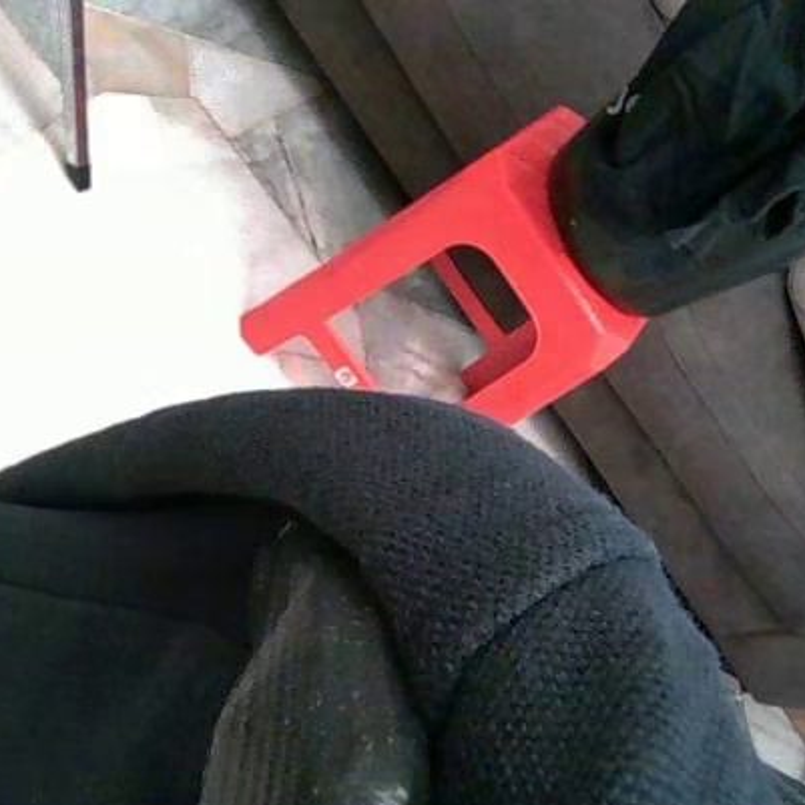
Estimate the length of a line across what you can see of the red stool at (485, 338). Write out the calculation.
Real size ≈ 27.0 cm
Endpoints: (402, 212), (533, 410)
Size in the image = sqrt((533 - 402)^2 + (410 - 212)^2) = 237 px
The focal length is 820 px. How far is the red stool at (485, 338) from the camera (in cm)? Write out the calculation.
Distance = focal length * real size / size in the image = 820 * 27.0 / 237 = 93.4 cm
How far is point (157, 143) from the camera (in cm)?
107.1
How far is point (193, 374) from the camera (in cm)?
101.6
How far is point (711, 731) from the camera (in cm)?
5.4
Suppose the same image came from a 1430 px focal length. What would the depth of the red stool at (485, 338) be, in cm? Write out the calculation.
Distance = focal length * real size / size in the image = 1430 * 27.0 / 237 = 162.9 cm
